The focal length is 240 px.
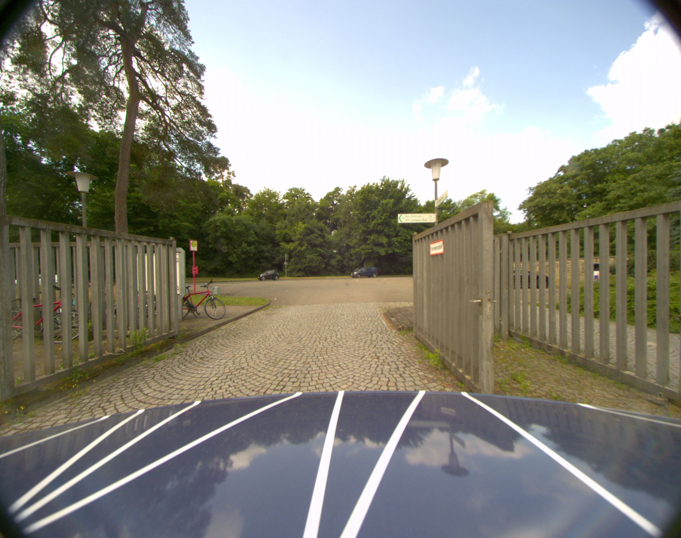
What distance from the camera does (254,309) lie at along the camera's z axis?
1044 cm

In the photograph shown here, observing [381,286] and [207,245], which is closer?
[381,286]

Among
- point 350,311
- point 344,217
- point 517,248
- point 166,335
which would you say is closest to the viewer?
point 517,248

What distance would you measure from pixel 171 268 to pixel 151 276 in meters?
0.39

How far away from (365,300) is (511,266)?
8070 mm

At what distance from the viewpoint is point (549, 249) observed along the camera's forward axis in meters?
4.03

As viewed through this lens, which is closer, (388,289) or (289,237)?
(388,289)

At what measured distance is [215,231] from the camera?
3846 centimetres

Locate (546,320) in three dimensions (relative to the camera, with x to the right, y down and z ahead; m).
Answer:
(3.54, 0.85, 4.13)

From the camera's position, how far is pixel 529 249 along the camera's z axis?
4500 millimetres

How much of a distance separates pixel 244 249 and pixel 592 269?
4073 cm

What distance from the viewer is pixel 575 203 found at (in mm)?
42297

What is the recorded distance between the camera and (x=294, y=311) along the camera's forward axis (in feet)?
33.8

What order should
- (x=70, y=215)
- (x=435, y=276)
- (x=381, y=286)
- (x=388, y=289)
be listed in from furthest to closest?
(x=70, y=215) → (x=381, y=286) → (x=388, y=289) → (x=435, y=276)

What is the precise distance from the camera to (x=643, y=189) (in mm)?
23926

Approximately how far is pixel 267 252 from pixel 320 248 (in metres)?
10.5

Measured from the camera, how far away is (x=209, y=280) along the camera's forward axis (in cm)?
3362

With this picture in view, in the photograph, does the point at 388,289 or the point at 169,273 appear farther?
the point at 388,289

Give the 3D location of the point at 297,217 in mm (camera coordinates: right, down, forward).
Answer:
(-8889, -10772, 47884)

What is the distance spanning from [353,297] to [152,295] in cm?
1015

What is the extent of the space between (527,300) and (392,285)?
730 inches

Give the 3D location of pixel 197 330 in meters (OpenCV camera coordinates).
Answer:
(-4.10, 1.66, 6.80)

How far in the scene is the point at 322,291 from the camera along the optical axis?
17.6 meters
